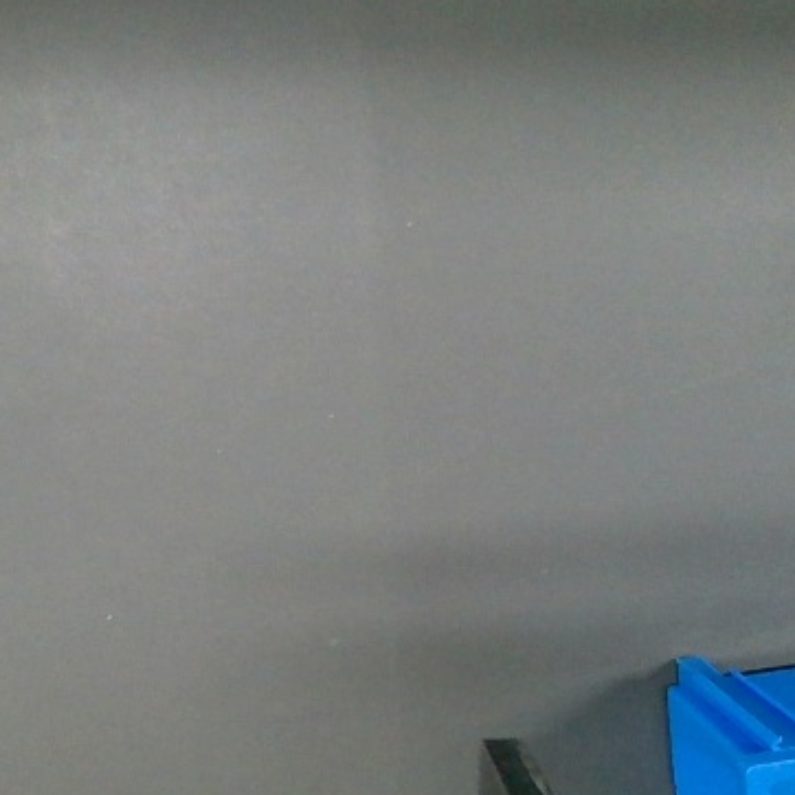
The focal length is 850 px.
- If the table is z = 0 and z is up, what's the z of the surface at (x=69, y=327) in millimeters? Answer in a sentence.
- The surface at (x=69, y=327) is 0 mm above the table.
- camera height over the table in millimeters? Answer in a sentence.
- The lens's height over the table is 578 mm.
